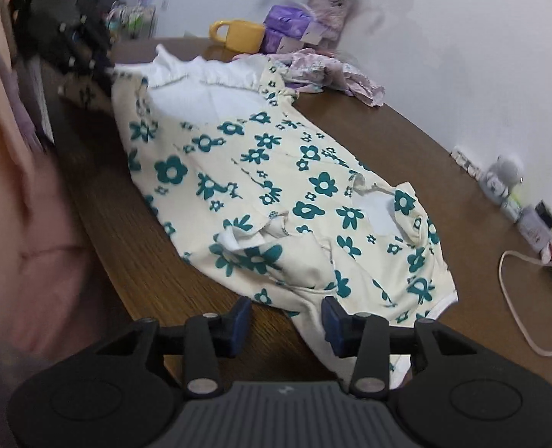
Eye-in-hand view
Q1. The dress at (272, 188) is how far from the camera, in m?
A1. About 0.290 meters.

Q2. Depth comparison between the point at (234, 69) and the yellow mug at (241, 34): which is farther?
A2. The yellow mug at (241, 34) is the farther one.

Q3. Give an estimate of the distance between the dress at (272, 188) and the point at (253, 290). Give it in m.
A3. Around 0.125 meters, point to point.

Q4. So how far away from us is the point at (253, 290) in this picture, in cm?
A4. Around 19.8 centimeters.

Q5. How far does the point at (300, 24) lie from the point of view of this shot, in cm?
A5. Roughly 59.9 centimeters from the viewpoint.

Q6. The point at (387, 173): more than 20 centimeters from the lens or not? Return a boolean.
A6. true

